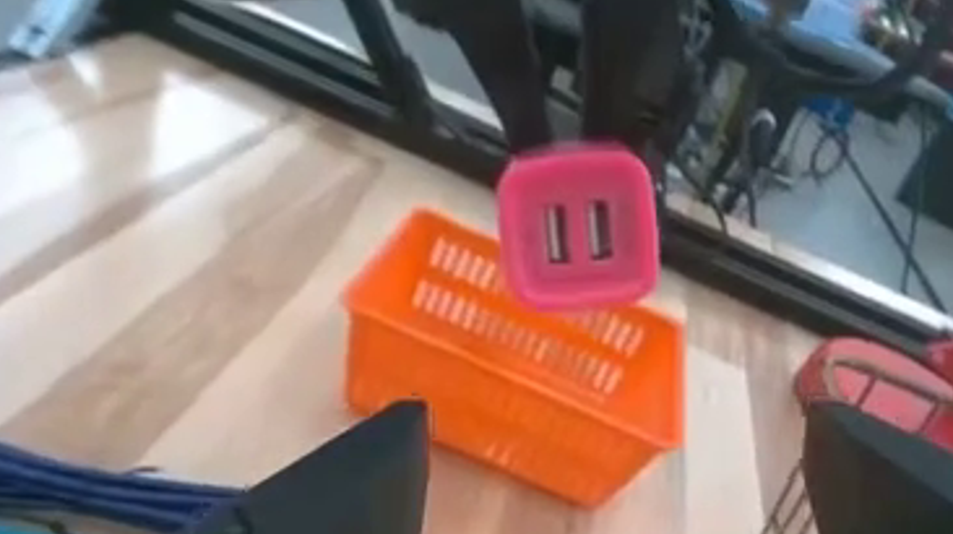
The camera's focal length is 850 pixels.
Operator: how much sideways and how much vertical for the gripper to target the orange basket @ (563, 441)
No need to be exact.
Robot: Left 1 millimeter, down 132 millimeters
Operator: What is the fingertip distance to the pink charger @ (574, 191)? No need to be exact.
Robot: 79 millimeters
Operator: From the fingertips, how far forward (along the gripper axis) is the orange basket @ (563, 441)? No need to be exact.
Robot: 218 millimeters
